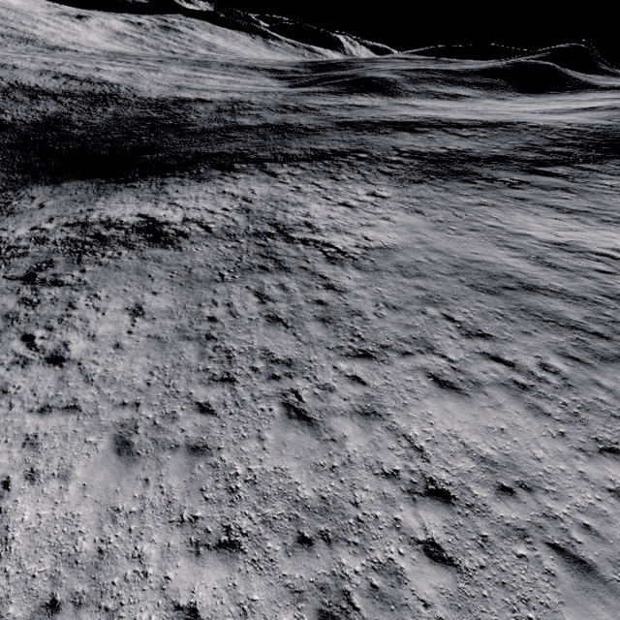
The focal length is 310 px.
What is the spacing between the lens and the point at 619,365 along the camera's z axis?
29.4ft

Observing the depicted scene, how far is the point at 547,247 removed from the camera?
51.1 ft

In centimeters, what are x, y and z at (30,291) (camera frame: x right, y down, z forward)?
(-1301, -88, 1443)

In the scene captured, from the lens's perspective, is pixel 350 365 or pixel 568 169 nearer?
pixel 350 365

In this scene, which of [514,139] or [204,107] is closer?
[514,139]

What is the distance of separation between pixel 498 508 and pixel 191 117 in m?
64.0

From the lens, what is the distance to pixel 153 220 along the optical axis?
2189 cm

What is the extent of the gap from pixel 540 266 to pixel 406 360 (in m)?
9.38

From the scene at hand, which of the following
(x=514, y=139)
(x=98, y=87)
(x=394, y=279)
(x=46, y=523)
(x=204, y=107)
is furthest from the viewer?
(x=98, y=87)

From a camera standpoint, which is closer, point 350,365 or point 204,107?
point 350,365

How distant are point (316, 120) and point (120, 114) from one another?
35.6 metres

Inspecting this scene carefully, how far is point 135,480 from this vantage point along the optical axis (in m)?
6.67

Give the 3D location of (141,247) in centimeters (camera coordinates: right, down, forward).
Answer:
(-968, -360, 1786)

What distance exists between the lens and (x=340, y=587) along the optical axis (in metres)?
5.09

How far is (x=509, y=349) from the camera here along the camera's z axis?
9.62 m

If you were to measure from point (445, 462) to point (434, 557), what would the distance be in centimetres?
185

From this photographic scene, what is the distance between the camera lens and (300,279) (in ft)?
44.8

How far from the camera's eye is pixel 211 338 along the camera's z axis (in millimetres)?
10586

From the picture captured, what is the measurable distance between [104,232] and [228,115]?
4272 centimetres

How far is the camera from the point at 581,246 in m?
15.6

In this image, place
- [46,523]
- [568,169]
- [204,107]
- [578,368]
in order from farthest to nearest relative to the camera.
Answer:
[204,107] → [568,169] → [578,368] → [46,523]

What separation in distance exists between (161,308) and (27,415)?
5.25 metres

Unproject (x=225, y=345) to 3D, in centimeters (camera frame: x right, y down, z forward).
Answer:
(-280, 117, 1025)
